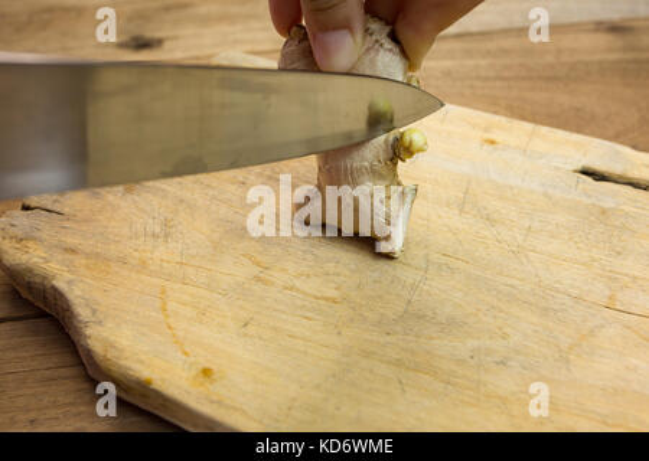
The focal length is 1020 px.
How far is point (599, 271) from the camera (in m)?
0.34
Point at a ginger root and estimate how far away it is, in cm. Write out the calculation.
Location: (374, 151)
Opposite edges: (368, 16), (391, 255)
Span in pixels = √((391 - 368)² + (255 - 16)²) = 240 px
Physical span ≈ 8.0 cm
Distance = focal length · physical span / span in pixels = 1020 · 8.0 / 240 = 34.0 cm
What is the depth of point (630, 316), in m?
0.33
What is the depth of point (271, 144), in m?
0.31
